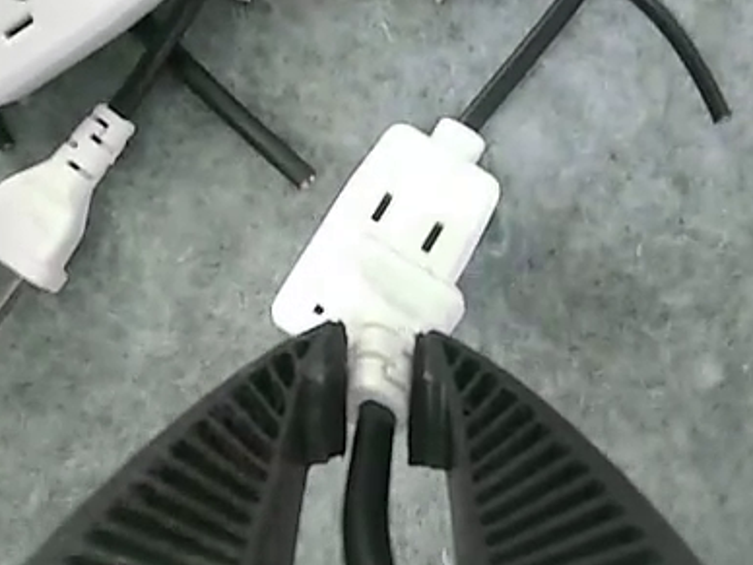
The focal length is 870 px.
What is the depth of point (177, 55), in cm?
19.1
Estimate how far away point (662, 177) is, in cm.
20.4
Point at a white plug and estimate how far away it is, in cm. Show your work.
Location: (389, 253)
Endpoints: (326, 216), (461, 294)
Size in the image = sqrt((461 - 326)^2 + (294 - 216)^2) = 156 px
Actual size: about 3.2 cm
Depth = focal length * actual size / size in the image = 870 * 3.2 / 156 = 17.8 cm
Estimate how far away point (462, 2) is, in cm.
20.3
